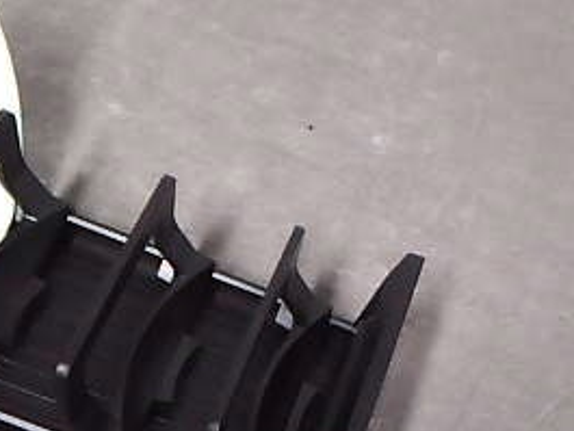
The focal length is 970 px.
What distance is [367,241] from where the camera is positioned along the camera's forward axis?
50.7 cm

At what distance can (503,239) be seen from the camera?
1.722 ft

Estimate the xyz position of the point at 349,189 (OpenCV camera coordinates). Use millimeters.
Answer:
(34, -14, 527)

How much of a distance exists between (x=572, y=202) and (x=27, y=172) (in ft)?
0.977

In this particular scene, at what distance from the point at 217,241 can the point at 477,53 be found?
0.227m

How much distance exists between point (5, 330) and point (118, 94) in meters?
0.165

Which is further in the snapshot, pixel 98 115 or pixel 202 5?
pixel 202 5

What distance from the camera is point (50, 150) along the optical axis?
50.8 centimetres

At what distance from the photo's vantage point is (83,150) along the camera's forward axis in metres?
0.512

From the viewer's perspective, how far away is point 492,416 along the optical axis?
17.93 inches

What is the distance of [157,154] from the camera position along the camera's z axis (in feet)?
1.702

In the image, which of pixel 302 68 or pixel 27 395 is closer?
pixel 27 395

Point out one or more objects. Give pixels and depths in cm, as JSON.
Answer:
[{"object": "black dish rack", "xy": [165, 356], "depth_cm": 43.1}]

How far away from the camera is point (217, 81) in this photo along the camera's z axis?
559mm

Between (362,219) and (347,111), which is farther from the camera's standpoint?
(347,111)

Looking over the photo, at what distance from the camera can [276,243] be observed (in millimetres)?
497

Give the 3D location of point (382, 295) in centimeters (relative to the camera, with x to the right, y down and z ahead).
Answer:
(4.0, 3.4, 40.9)

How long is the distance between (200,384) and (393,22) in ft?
0.942
